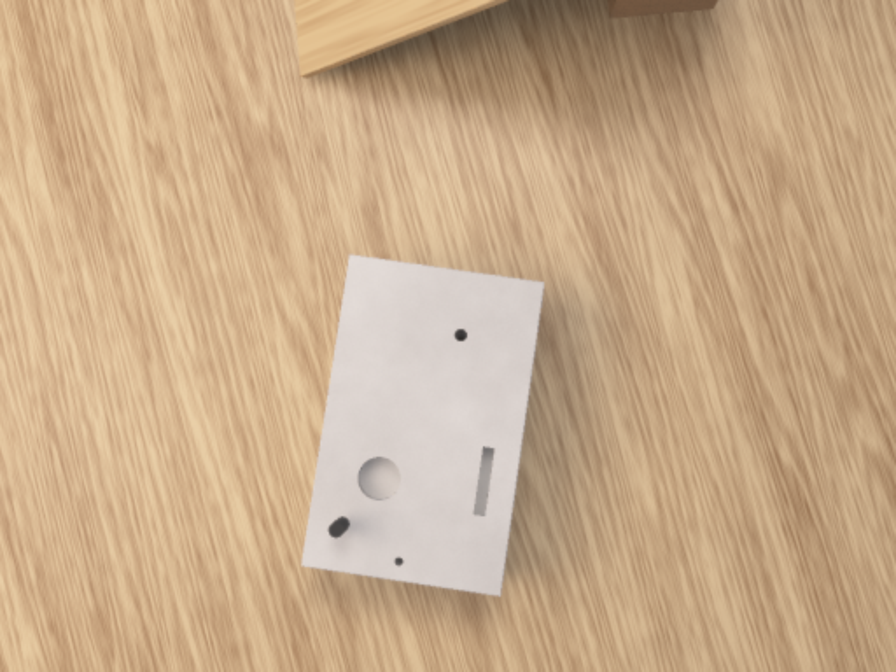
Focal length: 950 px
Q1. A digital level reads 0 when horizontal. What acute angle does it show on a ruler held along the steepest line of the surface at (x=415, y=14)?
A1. 35 deg

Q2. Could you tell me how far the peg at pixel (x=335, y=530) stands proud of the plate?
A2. 0.023 metres

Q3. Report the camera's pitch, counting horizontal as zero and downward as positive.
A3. 86 deg

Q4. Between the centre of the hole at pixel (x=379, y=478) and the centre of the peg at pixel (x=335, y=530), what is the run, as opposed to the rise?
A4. 0.028 metres

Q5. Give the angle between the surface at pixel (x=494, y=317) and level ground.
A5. 0 deg

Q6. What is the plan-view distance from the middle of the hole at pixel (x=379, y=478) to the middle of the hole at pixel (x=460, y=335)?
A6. 0.079 metres

